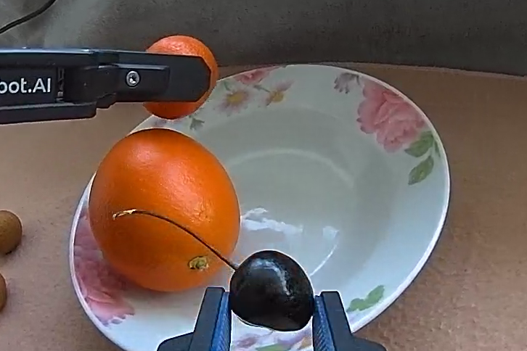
If the dark cherry at (x=272, y=294) and the big orange at (x=160, y=172) swapped places, on which side of the dark cherry at (x=272, y=294) would the big orange at (x=160, y=172) then be in the image, right or left?
right
Could the gripper sweep through the whole left half of the photo and hit the big orange at (x=160, y=172)?
yes
If only a small patch of counter is free, is the dark cherry at (x=272, y=294) the worse one to put there rather than the big orange at (x=160, y=172)?
no
If you could just squeeze the big orange at (x=160, y=172) through an opening, would the dark cherry at (x=272, y=294) make it through that same opening?
yes
Using the usual image convention with the origin at the top-left corner, which has a greater row index: the dark cherry at (x=272, y=294) or the big orange at (x=160, y=172)?
the dark cherry
